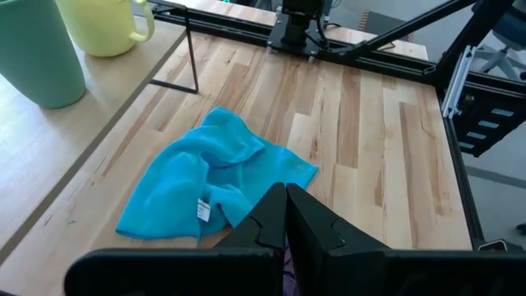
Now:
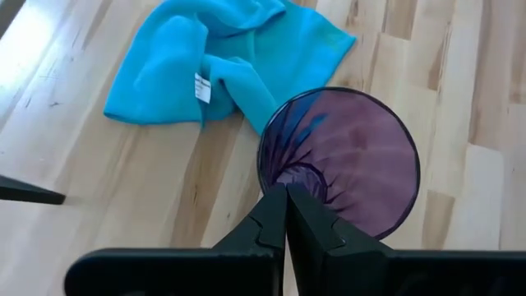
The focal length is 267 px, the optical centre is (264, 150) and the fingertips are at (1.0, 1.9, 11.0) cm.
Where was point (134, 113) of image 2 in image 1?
[142, 229]
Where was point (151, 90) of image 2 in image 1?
[159, 210]
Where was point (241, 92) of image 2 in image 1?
[233, 212]
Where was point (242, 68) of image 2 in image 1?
[235, 194]
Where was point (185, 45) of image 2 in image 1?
[189, 175]
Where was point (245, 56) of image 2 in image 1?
[235, 183]
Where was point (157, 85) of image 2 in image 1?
[164, 206]
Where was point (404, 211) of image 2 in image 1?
out of view
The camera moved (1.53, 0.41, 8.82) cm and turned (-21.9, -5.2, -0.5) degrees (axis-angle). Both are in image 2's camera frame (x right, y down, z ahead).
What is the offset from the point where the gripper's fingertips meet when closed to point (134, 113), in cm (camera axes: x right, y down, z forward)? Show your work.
Match in image 1: (142, 229)
Lens distortion: small
Corrected for the turn = (142, 229) rotated by (21.9, 5.2, 0.5) degrees = (174, 123)
Shift in x = 174 - 134 = 40 px
Pixels from centre = 174 - 264 = -90 px
Depth = (focal length * move right - pixels from centre * move ahead) / shift = (267 * 1.53 - (-90) * 8.82) / 40 = (408.51 - (-793.8)) / 40 = 1202.31 / 40 = 30.1 cm
Right of the camera ≈ -14.8 cm
Down from the camera ≈ -4.2 cm
Offset = (right, down, depth) - fingertips = (-14.8, -4.2, 30.1) - (1.0, 1.9, 11.0) = (-15.8, -6.1, 19.1) cm
Would closing now pinch that exact spot? no
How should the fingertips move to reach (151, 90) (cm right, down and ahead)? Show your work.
Match in image 1: (159, 210)
Lens distortion: small
Corrected for the turn = (159, 210) rotated by (21.9, 5.2, 0.5) degrees = (187, 105)
Shift in x = 187 - 151 = 36 px
Pixels from centre = 187 - 264 = -77 px
Depth = (focal length * move right - pixels from centre * move ahead) / shift = (267 * 1.53 - (-77) * 8.82) / 36 = (408.51 - (-679.14)) / 36 = 1087.65 / 36 = 30.2 cm
Right of the camera = (x - centre x) * depth / focal length = (151 - 264) * 30.2 / 267 = -12.8 cm
Down from the camera = (y - centre y) * depth / focal length = (90 - 150) * 30.2 / 267 = -6.8 cm
Offset = (right, down, depth) - fingertips = (-12.8, -6.8, 30.2) - (1.0, 1.9, 11.0) = (-13.8, -8.7, 19.2) cm
Would closing now pinch that exact spot? no
